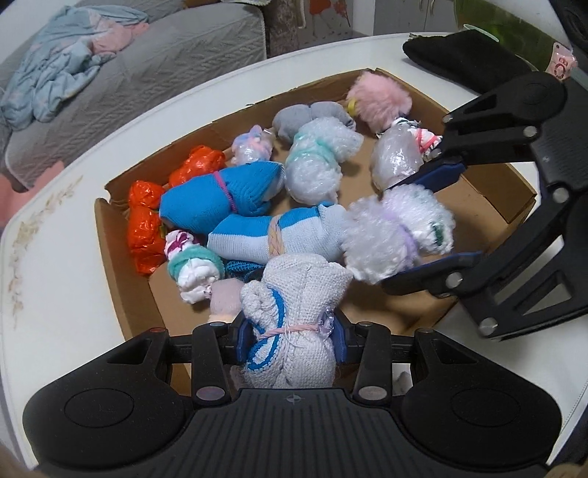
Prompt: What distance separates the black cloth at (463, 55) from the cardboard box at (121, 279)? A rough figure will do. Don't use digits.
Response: fifty-two centimetres

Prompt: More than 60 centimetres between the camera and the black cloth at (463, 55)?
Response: no

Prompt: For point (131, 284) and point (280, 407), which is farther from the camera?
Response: point (131, 284)

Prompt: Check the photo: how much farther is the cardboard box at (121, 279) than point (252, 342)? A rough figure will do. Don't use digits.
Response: four centimetres

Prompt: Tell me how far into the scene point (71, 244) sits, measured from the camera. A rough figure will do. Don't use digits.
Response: twenty-three centimetres

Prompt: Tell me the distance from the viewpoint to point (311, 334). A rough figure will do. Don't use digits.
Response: twelve centimetres

